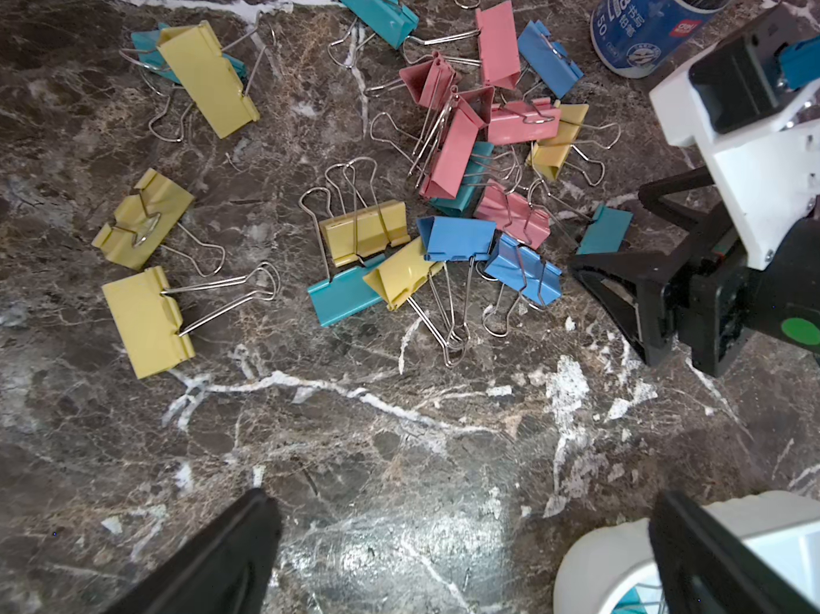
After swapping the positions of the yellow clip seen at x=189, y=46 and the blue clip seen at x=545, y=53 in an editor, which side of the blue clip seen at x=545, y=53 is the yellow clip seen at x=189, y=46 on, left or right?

Right.

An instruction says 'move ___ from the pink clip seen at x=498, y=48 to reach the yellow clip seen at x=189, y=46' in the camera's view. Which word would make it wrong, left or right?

Right.

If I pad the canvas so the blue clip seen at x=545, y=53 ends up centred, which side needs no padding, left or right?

Left.

